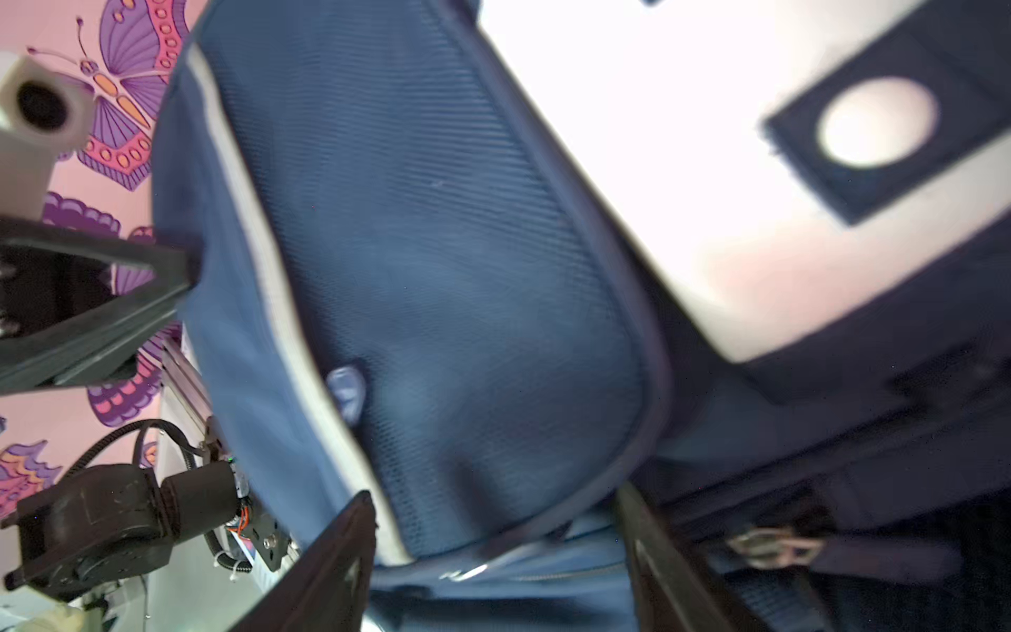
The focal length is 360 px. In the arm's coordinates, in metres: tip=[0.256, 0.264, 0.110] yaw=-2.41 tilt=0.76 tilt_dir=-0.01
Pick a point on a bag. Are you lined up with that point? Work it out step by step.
Bag: at (412, 248)
Spot straight below the gripper: (502, 502)
Error right in the picture ≈ -0.023 m
Error up in the picture ≈ 0.067 m
Picture right, in the arm's axes = (cos(yaw), sin(yaw)) = (cos(-2.41), sin(-2.41)) = (-0.744, -0.668)
Picture up, in the arm's axes = (-sin(yaw), cos(yaw)) = (0.668, -0.744)
Move = error right × picture right + error up × picture up = -0.023 × (-0.744, -0.668) + 0.067 × (0.668, -0.744) = (0.062, -0.034) m
Target = tip + move = (0.256, 0.264) + (0.062, -0.034) = (0.318, 0.230) m
Distance to move = √(0.062² + (-0.034)²) = 0.071 m
Lined up (within 0.02 m)? 0.071 ≥ 0.02, so no
